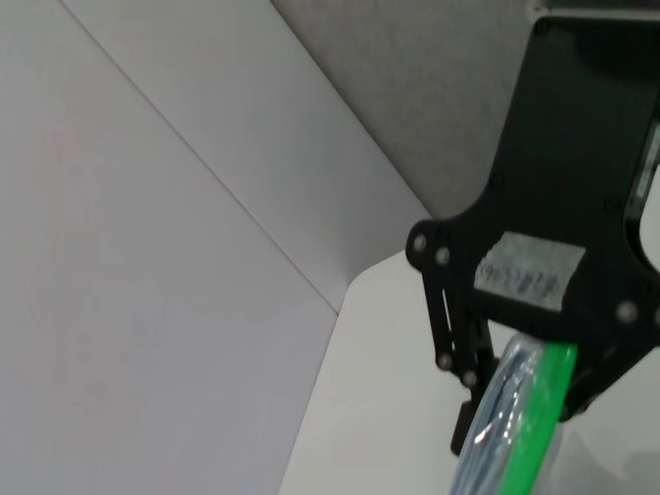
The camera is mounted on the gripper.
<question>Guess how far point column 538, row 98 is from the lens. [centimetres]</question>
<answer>about 15.0 centimetres</answer>
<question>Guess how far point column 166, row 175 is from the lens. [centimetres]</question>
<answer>about 56.8 centimetres</answer>
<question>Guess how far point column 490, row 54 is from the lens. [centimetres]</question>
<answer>about 90.3 centimetres</answer>
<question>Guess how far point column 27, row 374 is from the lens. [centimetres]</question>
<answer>about 40.9 centimetres</answer>
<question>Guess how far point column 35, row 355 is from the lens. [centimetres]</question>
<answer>about 41.8 centimetres</answer>
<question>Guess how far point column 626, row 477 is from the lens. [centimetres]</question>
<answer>about 30.3 centimetres</answer>
